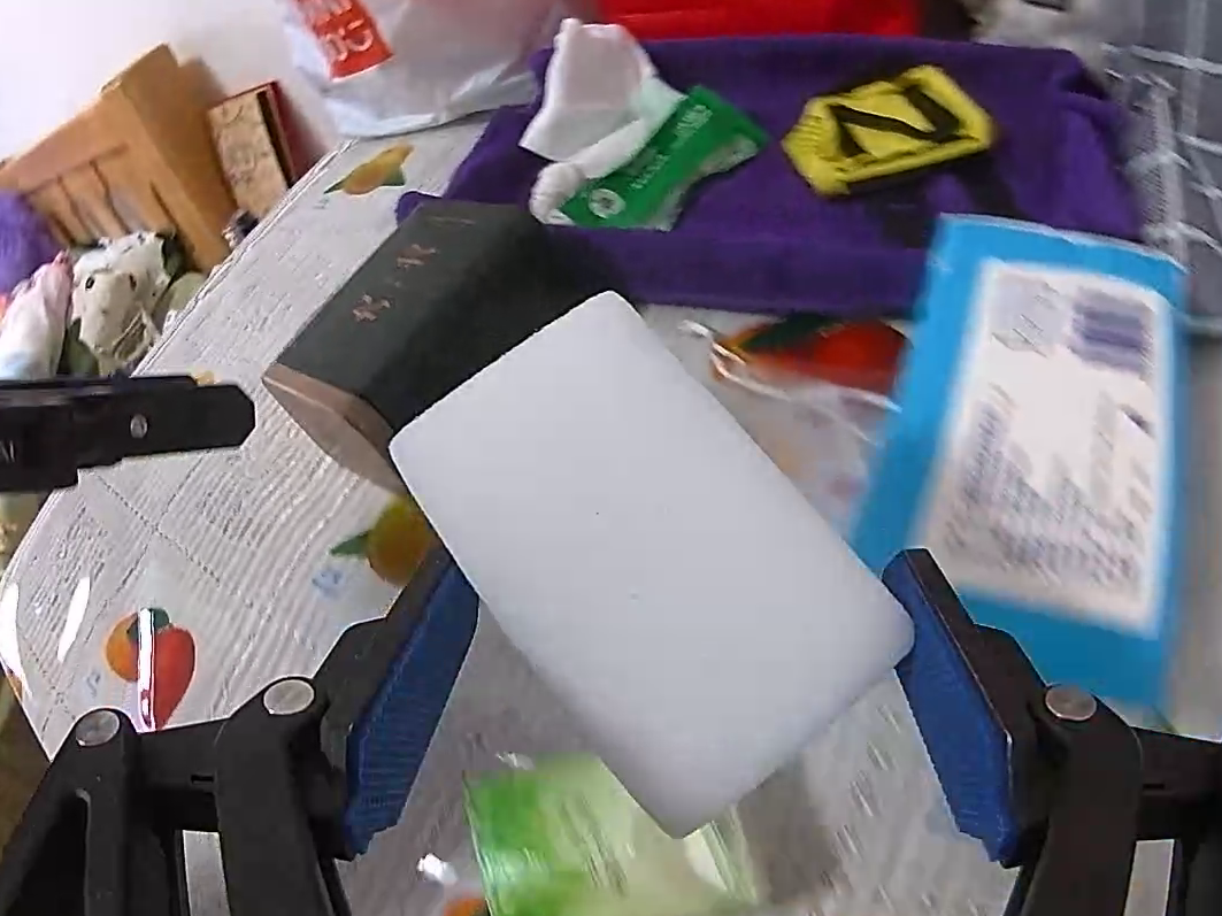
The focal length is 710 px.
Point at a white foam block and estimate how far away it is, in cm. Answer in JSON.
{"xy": [686, 601], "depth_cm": 9.8}
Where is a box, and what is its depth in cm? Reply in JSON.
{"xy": [463, 281], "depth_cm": 27.3}
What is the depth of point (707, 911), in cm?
14.1
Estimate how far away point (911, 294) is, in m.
0.268
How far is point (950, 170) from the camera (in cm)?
33.3
